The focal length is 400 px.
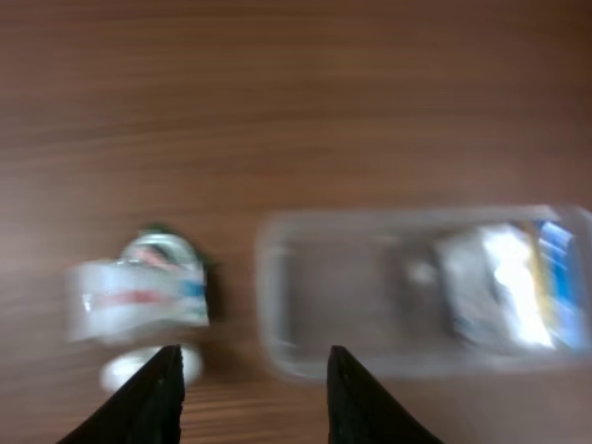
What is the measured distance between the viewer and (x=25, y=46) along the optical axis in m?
0.406

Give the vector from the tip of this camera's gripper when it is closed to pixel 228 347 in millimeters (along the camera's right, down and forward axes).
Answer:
(-56, 89, 294)

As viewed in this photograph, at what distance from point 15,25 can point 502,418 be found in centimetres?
67.0

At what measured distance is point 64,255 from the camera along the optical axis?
372 millimetres

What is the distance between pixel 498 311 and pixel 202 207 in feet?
0.997

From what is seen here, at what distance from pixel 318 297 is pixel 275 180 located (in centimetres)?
13.2

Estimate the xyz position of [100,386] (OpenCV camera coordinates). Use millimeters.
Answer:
(-182, 153, 355)

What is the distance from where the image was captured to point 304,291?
1.362 ft

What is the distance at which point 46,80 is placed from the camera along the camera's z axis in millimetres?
403

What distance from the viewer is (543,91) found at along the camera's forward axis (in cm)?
53.8

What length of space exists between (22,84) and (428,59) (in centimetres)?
47.0

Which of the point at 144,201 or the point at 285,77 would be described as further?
the point at 285,77

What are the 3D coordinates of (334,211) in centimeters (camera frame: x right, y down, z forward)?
(4.1, -1.1, 44.1)

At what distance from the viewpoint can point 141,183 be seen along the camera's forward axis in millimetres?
403

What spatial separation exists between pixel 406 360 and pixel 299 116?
0.287m

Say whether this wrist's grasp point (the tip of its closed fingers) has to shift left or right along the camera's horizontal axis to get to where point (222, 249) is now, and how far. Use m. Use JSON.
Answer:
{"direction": "left", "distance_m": 0.066}

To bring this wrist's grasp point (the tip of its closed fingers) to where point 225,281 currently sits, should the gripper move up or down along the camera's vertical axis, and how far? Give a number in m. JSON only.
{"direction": "down", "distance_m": 0.027}

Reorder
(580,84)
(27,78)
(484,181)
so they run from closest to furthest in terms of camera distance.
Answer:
(27,78) → (484,181) → (580,84)

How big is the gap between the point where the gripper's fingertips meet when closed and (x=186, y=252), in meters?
0.293

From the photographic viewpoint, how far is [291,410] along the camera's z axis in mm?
389

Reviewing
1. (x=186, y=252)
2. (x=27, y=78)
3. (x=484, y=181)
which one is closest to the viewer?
(x=186, y=252)

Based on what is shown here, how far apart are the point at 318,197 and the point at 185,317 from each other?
0.188 meters

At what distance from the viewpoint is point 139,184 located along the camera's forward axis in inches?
15.83

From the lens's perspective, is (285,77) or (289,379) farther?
(285,77)

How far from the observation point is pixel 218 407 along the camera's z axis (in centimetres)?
37.5

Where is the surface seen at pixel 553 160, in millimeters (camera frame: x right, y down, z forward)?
(313, -75, 518)
